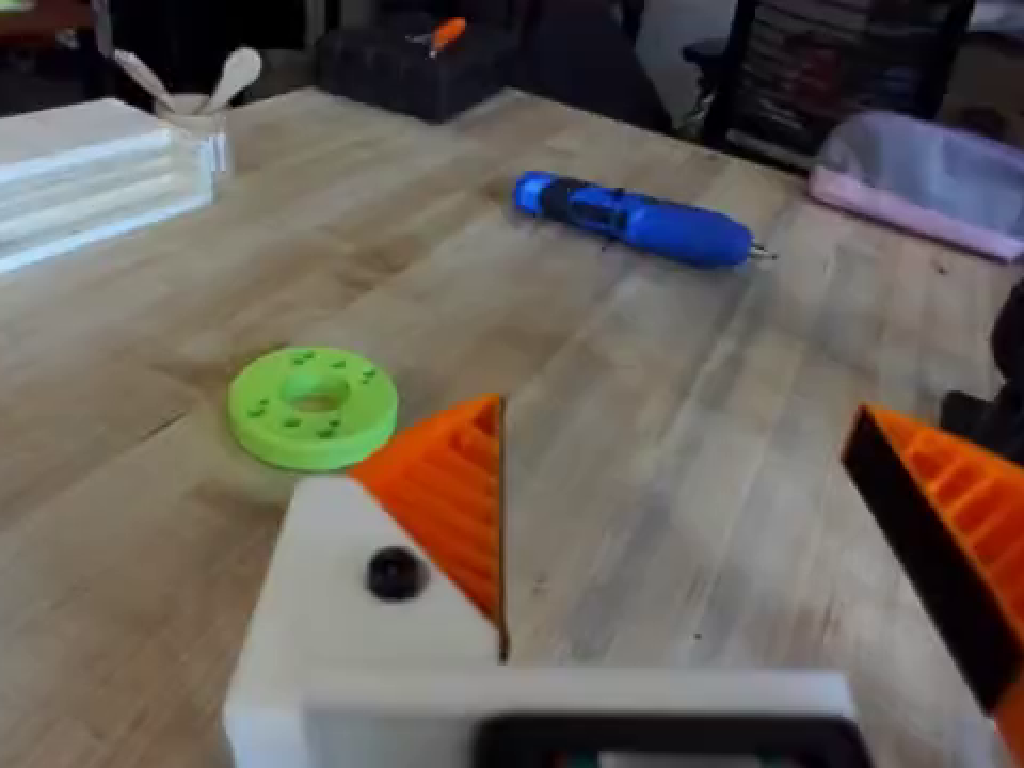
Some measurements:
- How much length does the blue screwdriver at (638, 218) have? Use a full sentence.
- Lengthwise, the blue screwdriver at (638, 218) comes in at around 25.0 centimetres.
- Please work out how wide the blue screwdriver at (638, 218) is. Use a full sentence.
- Side to side, the width of the blue screwdriver at (638, 218) is about 4.3 centimetres.
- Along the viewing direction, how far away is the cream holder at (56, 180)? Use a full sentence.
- The distance between the lens and the cream holder at (56, 180) is 54.7 centimetres.
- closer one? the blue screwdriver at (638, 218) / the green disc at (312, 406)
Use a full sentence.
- Between the blue screwdriver at (638, 218) and the green disc at (312, 406), the one more in the foreground is the green disc.
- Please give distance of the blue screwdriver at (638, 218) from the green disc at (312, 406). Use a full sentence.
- Measured point to point, the blue screwdriver at (638, 218) and the green disc at (312, 406) are 35.3 centimetres apart.
